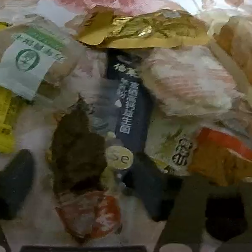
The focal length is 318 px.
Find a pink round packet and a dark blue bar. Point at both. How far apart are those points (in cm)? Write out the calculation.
Pink round packet: pixel (190, 80), depth ≈ 20.5 cm
Dark blue bar: pixel (129, 97), depth ≈ 20.8 cm
Gap across the image ≈ 4.3 cm
Depth gap = 20.8 − 20.5 = 0.3 cm
Distance = √(gap across the image² + depth gap²) = √(4.3² + 0.3²) = 4.3 cm
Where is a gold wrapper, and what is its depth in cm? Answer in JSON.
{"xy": [144, 34], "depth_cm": 24.3}
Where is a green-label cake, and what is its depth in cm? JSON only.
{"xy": [33, 59], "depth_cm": 17.3}
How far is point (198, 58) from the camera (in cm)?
22.9
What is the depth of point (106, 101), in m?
0.201
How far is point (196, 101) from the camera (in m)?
0.196
